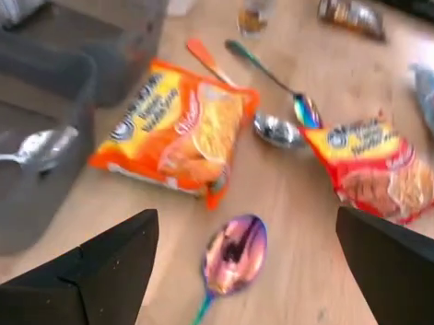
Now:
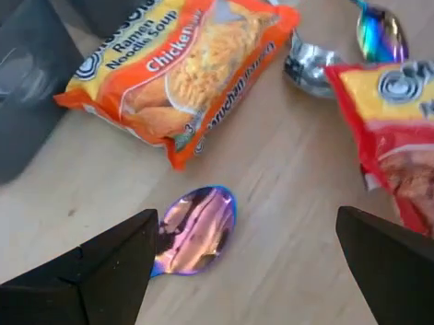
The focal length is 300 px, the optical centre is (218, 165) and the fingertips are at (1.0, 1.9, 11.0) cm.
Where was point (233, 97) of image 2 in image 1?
[235, 151]
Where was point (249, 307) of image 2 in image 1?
[286, 310]
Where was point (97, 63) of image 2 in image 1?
[131, 128]
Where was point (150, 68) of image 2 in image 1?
[178, 131]
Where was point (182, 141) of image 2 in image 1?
[221, 184]
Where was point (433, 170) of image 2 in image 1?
[371, 184]
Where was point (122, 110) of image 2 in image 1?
[162, 164]
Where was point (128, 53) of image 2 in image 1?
[153, 120]
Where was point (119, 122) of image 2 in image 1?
[157, 175]
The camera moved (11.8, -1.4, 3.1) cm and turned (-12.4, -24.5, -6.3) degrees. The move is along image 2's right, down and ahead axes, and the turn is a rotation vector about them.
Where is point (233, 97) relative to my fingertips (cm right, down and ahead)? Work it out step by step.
Same point in image 1: (235, 151)
Lens distortion: small
Without the rotation = (235, 151) rotated by (12.4, 24.5, 6.3) degrees = (385, 87)
Disparity in x = 385 - 233 = 152 px
Pixels from centre = 385 - 218 = 167 px
Depth = (focal length * move right - pixels from centre * move ahead) / disparity = (300 * 11.8 - 167 * 3.1) / 152 = (3540 - 517.7) / 152 = 3022.3 / 152 = 19.9 cm
Right of the camera = (x - centre x) * depth / focal length = (233 - 218) * 19.9 / 300 = 1.0 cm
Down from the camera = (y - centre y) * depth / focal length = (97 - 165) * 19.9 / 300 = -4.5 cm
From the fingertips = (right, down, depth) - fingertips = (1.0, -4.5, 19.9) - (1.0, 1.9, 11.0) = (0.0, -6.4, 8.9) cm
Between the fingers? no
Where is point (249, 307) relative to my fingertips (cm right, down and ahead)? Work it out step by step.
Same point in image 1: (286, 310)
Lens distortion: small
Without the rotation = (286, 310) rotated by (12.4, 24.5, 6.3) degrees = (415, 270)
Disparity in x = 415 - 249 = 166 px
Pixels from centre = 415 - 218 = 197 px
Depth = (focal length * move right - pixels from centre * move ahead) / disparity = (300 * 11.8 - 197 * 3.1) / 166 = (3540 - 610.7) / 166 = 2929.3 / 166 = 17.6 cm
Right of the camera = (x - centre x) * depth / focal length = (249 - 218) * 17.6 / 300 = 1.8 cm
Down from the camera = (y - centre y) * depth / focal length = (307 - 165) * 17.6 / 300 = 8.3 cm
From the fingertips = (right, down, depth) - fingertips = (1.8, 8.3, 17.6) - (1.0, 1.9, 11.0) = (0.8, 6.4, 6.6) cm
Between the fingers? no
